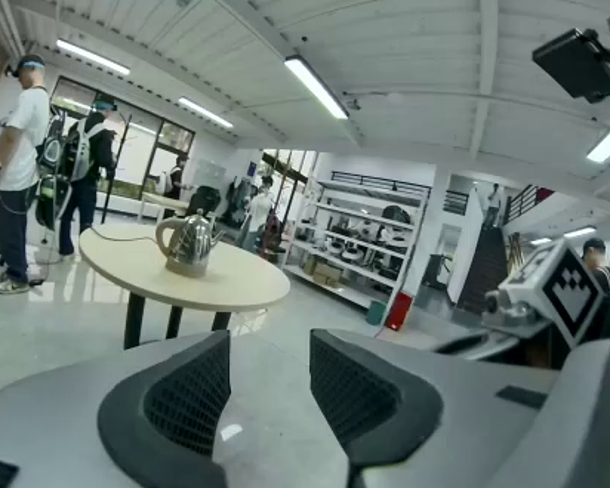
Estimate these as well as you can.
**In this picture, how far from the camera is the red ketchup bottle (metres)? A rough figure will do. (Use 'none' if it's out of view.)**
none

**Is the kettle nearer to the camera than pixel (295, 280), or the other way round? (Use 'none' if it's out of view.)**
kettle

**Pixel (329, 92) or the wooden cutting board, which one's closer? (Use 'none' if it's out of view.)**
none

